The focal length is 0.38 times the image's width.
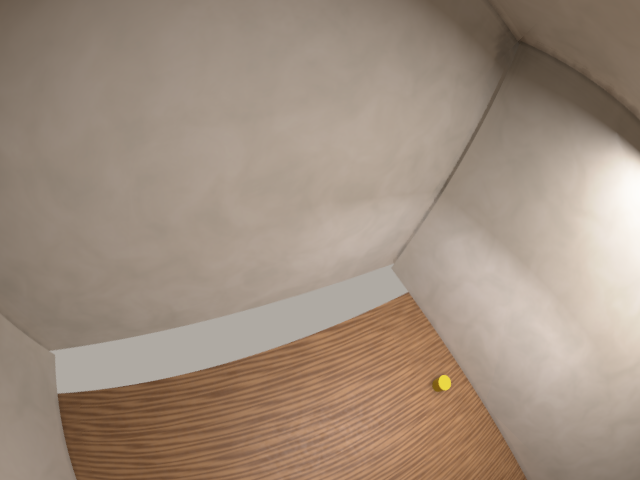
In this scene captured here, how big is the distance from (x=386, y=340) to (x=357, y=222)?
1.319 meters

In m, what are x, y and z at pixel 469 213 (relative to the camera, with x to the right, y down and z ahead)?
(1.421, -0.252, 2.010)

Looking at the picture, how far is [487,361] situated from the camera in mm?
1944

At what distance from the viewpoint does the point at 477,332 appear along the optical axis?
2.061m

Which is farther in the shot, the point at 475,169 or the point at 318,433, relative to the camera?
the point at 475,169

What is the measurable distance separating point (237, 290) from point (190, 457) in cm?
150.6

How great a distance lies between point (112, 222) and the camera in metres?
0.919

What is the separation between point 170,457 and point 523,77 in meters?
4.133

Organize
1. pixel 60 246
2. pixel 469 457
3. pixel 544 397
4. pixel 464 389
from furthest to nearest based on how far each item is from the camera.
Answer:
pixel 464 389, pixel 469 457, pixel 544 397, pixel 60 246

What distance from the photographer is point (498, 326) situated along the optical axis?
1839mm

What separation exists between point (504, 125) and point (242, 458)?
3.436 metres

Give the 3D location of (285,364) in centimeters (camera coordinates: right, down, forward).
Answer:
(-30.6, 110.6, 195.9)

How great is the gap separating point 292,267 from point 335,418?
139.0 centimetres

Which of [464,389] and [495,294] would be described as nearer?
[495,294]

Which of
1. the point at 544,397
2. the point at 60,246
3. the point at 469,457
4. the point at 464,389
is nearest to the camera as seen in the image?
the point at 60,246

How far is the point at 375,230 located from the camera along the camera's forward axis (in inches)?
88.23

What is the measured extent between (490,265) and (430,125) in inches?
54.54

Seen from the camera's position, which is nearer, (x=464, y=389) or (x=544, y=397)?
(x=544, y=397)

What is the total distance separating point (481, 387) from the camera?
1.992m

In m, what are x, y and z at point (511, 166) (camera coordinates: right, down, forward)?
(1.606, -0.617, 1.539)

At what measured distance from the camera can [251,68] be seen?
2.558 ft

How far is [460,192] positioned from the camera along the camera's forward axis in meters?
2.052

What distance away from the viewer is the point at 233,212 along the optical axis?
1.307 metres
